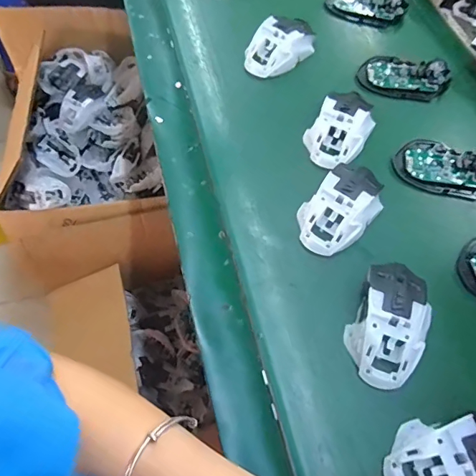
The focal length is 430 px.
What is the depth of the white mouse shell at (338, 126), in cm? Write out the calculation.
Edges: (359, 95), (317, 166)
True size ≈ 9.6 cm
Apparent size = √((359 - 317)² + (166 - 95)²) = 82 px
Distance from the camera = focal length × true size / apparent size = 430 × 9.6 / 82 = 50.3 cm
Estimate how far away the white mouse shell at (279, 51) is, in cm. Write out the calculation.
Edges: (244, 51), (314, 50)
True size ≈ 9.3 cm
Apparent size = √((314 - 244)² + (51 - 50)²) = 70 px
Distance from the camera = focal length × true size / apparent size = 430 × 9.3 / 70 = 57.1 cm
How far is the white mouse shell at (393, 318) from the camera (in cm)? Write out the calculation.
Edges: (412, 271), (366, 383)
True size ≈ 11.0 cm
Apparent size = √((412 - 366)² + (383 - 271)²) = 121 px
Distance from the camera = focal length × true size / apparent size = 430 × 11.0 / 121 = 39.1 cm
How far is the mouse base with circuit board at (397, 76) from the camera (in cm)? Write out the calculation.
Edges: (355, 76), (451, 81)
True size ≈ 12.5 cm
Apparent size = √((451 - 355)² + (81 - 76)²) = 96 px
Distance from the camera = focal length × true size / apparent size = 430 × 12.5 / 96 = 56.0 cm
